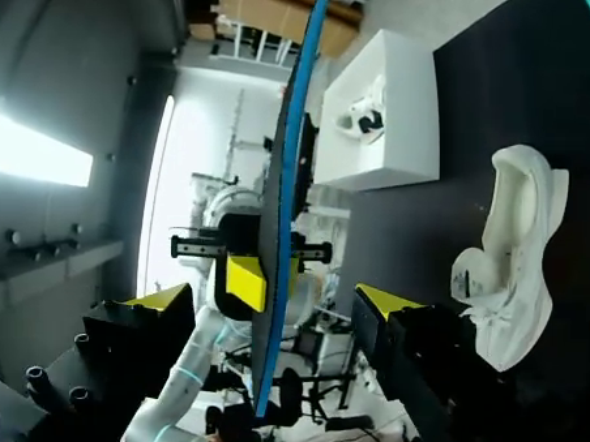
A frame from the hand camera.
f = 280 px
Need depth of pixel column 299, row 412 from the camera.
A: 0.62m
B: 1.12m
C: 2.03m
=> C
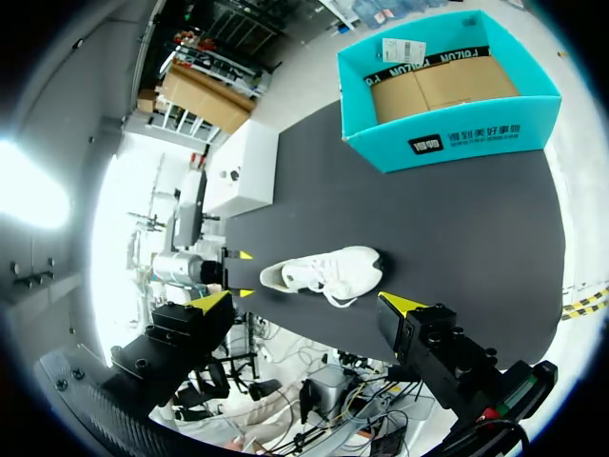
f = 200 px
Need depth of the shoe at column 324, row 271 from the camera.
A: 0.60m
B: 0.40m
C: 0.26m
=> B
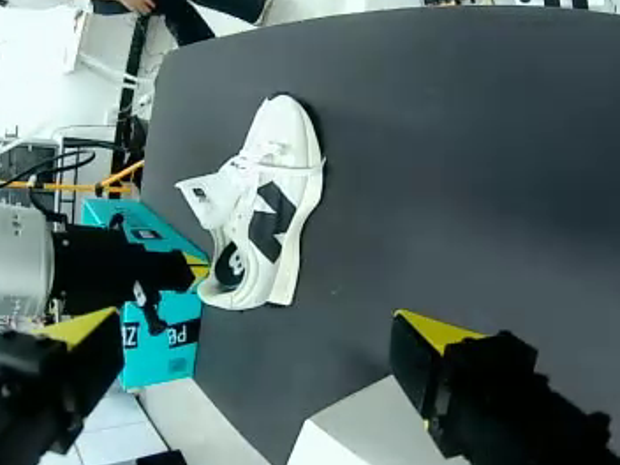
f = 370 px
Need depth of pixel column 430, row 30 from the camera.
A: 0.34m
B: 0.70m
=> A
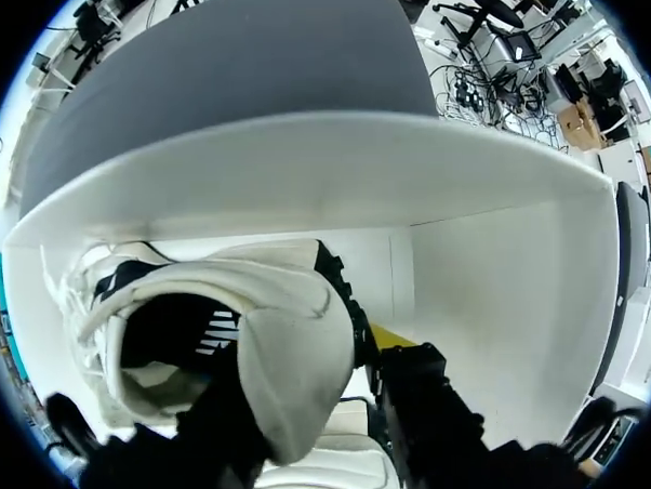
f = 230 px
Need depth of pixel column 401, row 332 from the camera.
A: 0.15m
B: 0.33m
C: 0.07m
D: 0.03m
=> A
